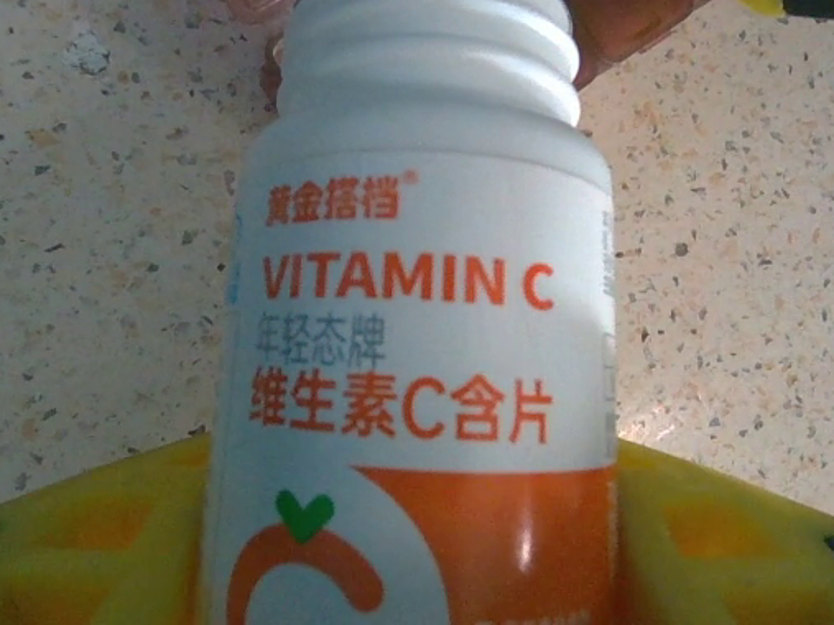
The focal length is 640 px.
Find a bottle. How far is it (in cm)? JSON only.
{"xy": [415, 444], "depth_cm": 5.1}
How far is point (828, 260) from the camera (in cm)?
16.4
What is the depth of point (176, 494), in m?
0.069
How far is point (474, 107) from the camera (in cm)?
5.9
